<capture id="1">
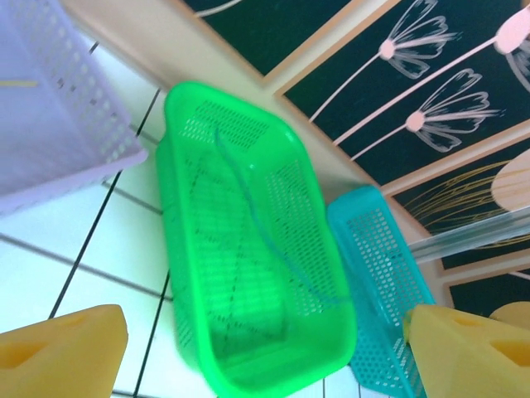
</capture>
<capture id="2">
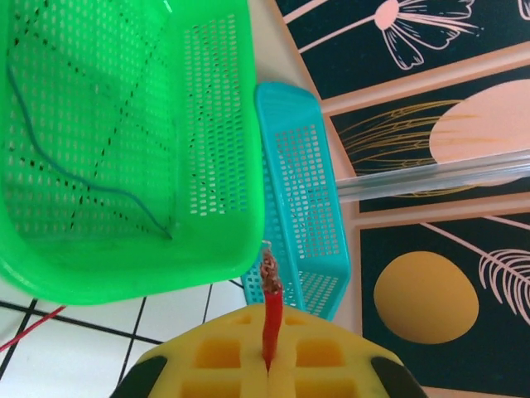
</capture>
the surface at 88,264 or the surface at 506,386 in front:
The surface at 88,264.
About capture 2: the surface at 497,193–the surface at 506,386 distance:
35.0 cm.
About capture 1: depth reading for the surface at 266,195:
56.6 cm.
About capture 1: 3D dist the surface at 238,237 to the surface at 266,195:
10.5 cm.
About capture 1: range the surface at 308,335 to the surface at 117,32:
52.0 cm.
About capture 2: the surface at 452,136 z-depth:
63.3 cm.
